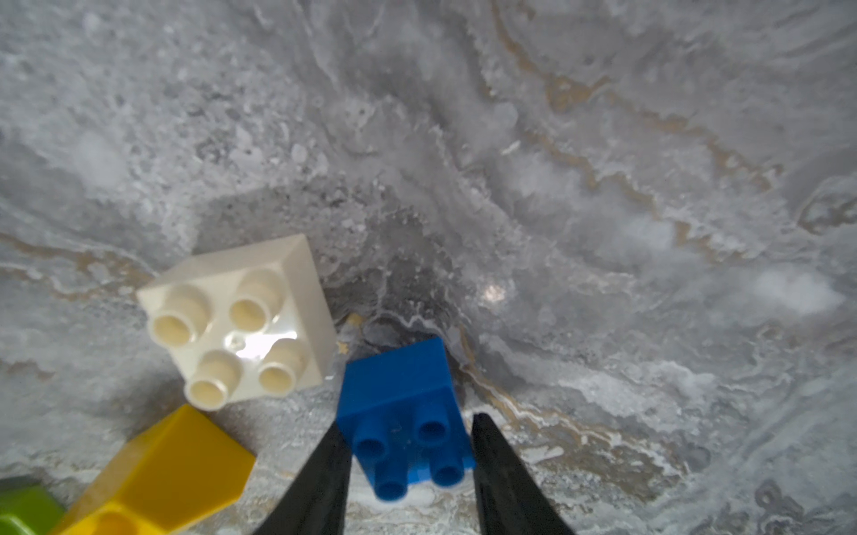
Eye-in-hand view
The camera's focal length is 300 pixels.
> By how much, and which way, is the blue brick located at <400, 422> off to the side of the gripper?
left: 0.005 m
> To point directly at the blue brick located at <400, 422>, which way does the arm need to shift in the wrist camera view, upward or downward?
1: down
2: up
2: up
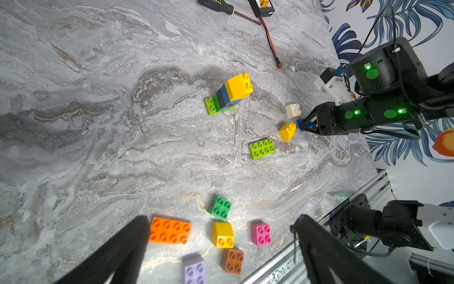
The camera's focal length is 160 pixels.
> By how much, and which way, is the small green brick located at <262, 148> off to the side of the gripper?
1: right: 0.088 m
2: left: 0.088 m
1: right: 0.088 m
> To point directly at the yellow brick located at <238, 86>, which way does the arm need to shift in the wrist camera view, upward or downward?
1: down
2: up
2: up
